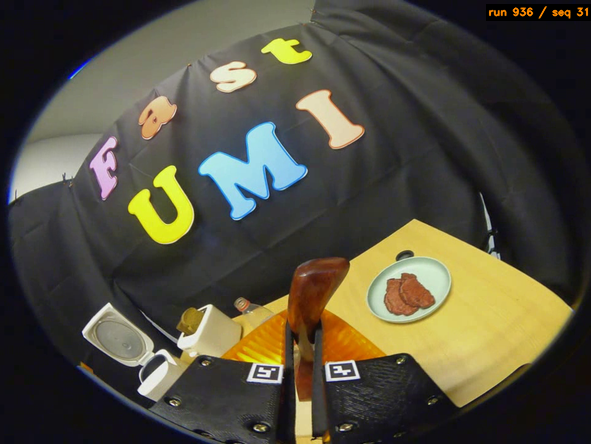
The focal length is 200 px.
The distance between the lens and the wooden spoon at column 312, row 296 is 8.9 cm.
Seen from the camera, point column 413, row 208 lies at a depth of 73.5 cm.
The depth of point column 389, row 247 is 61.2 cm.
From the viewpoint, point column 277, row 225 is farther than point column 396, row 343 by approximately 48.8 cm.
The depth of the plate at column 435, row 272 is 37.1 cm.
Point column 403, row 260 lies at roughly 46.2 cm from the camera.
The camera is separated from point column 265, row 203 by 76.0 cm.
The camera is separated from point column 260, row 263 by 81.7 cm.
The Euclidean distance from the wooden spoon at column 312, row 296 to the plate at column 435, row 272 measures 44.0 cm.
